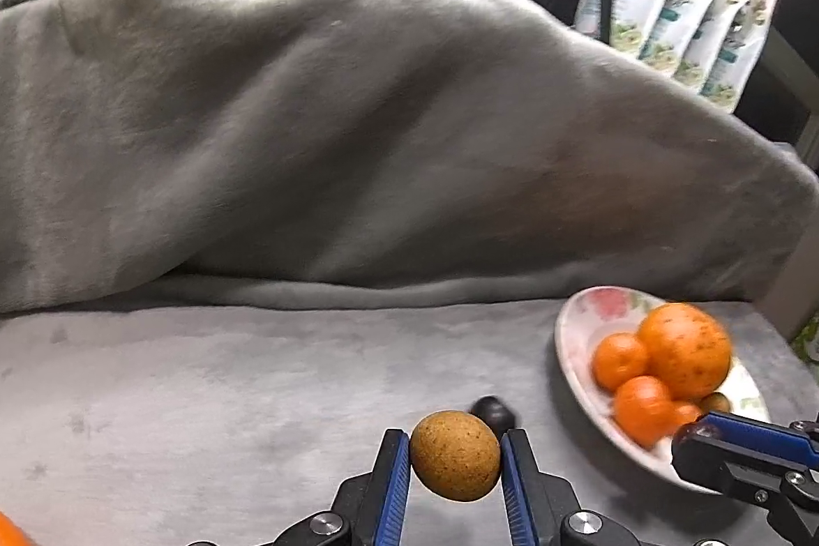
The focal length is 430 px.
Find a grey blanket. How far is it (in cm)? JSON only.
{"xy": [268, 115], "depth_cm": 16.8}
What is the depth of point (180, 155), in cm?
16.5
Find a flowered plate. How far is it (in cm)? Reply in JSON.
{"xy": [594, 313], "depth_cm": 29.5}
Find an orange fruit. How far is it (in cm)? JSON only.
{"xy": [686, 342], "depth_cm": 24.6}
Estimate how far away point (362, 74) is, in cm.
17.6
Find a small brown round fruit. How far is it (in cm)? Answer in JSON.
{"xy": [454, 448], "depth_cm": 11.0}
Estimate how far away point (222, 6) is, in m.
0.124
